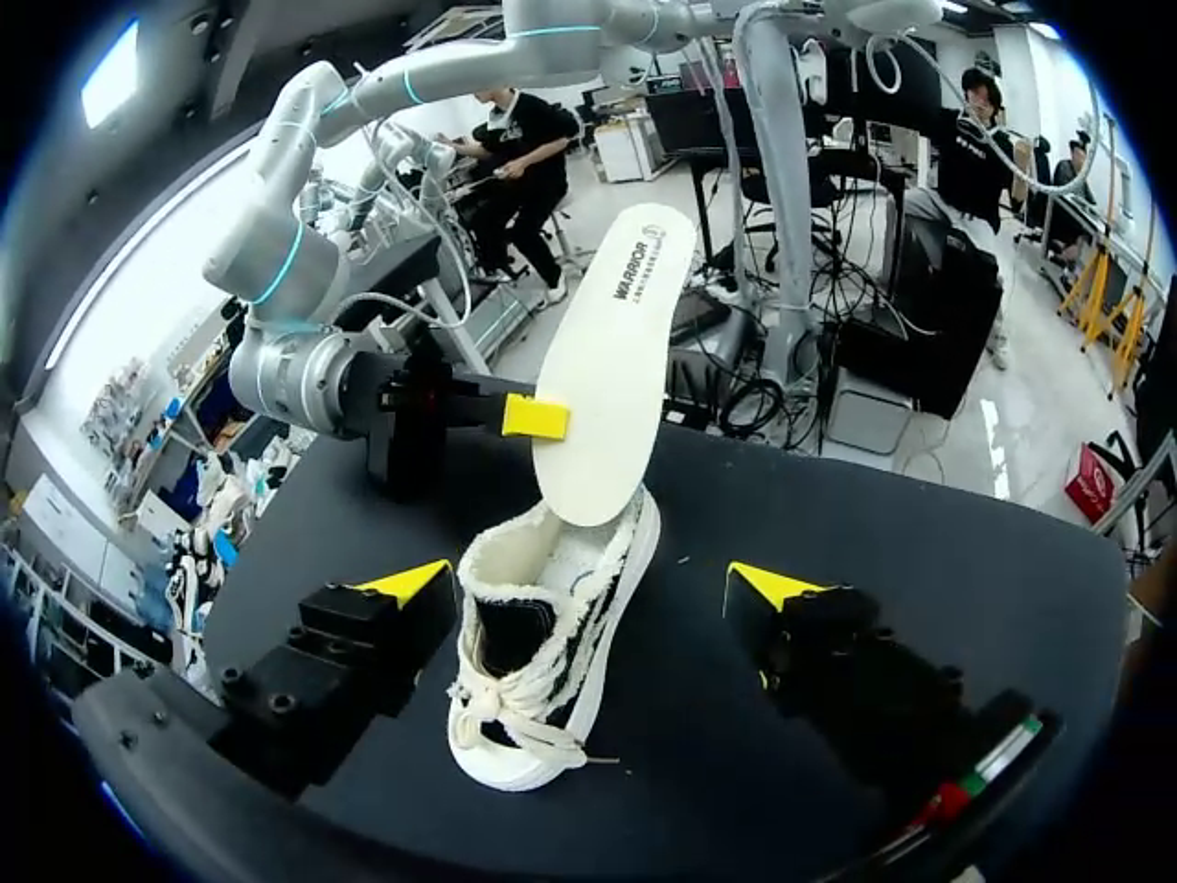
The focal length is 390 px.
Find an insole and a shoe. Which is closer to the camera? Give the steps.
Insole: pixel (607, 368), depth ≈ 24.3 cm
Shoe: pixel (550, 642), depth ≈ 17.9 cm
Compare the depths: 17.9 < 24.3
Answer: shoe
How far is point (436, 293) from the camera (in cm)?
138.5
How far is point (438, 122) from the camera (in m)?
3.23
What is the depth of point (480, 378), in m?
0.50
